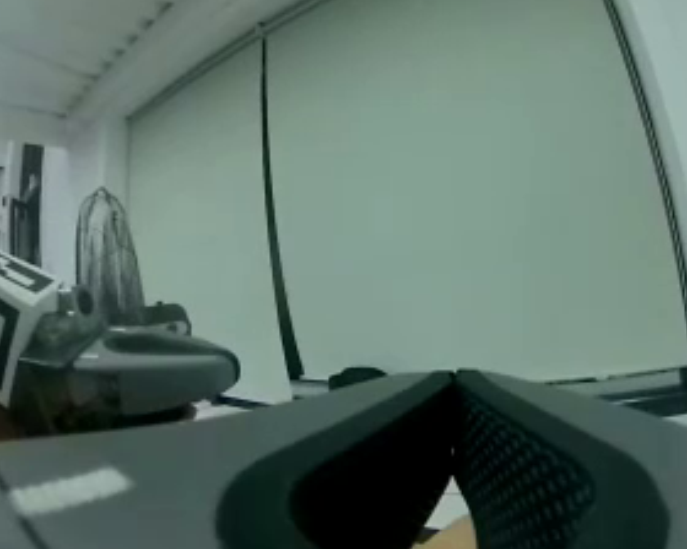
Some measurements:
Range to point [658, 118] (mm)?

Somewhere near 770 millimetres.

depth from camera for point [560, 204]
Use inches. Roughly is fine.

About 42 inches.

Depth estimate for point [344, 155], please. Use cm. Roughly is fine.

The depth is 156 centimetres.

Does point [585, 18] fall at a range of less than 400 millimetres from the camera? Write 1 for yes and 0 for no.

0

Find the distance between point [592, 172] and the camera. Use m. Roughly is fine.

It's roughly 0.98 metres from the lens.

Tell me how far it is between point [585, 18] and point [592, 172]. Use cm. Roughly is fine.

They're about 58 centimetres apart.

